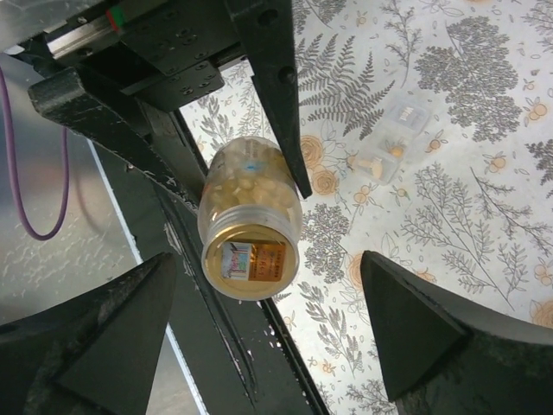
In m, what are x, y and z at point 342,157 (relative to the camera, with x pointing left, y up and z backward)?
(-0.072, 0.054, -0.411)

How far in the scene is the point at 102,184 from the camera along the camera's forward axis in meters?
0.514

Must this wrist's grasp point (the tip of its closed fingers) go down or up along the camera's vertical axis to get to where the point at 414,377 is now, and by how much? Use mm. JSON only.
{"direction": "down", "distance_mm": 24}

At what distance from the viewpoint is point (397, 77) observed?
40.1 cm

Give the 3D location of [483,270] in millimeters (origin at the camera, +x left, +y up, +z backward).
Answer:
(-197, -60, -356)

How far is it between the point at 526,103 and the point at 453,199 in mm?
112

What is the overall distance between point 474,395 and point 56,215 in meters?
0.588

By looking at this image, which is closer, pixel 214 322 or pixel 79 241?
pixel 214 322

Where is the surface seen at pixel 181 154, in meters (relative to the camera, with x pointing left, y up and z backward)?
(0.053, 0.030, -0.208)

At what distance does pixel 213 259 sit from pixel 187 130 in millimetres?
363

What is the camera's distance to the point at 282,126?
178mm

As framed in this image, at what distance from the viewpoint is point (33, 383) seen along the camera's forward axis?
5.9 cm

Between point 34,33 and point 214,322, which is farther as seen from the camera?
point 214,322

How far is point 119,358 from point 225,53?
0.510ft

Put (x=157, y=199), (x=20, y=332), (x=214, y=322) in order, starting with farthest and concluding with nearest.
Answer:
(x=157, y=199), (x=214, y=322), (x=20, y=332)

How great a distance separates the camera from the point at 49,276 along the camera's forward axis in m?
0.530

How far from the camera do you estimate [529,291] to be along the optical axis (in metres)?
0.342

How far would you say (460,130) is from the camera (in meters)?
0.375

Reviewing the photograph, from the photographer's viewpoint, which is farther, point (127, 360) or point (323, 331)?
point (323, 331)

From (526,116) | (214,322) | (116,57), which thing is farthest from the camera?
(214,322)

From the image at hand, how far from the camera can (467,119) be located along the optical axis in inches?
14.72

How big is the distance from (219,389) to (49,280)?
0.300 metres

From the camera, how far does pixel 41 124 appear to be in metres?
0.563

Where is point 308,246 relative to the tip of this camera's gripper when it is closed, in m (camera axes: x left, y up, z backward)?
(-0.038, -0.023, -0.264)

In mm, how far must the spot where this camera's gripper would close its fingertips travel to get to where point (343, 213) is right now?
266

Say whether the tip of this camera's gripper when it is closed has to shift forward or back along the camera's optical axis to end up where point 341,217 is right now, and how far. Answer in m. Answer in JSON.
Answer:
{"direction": "forward", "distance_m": 0.256}

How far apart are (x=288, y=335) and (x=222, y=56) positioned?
0.316 m
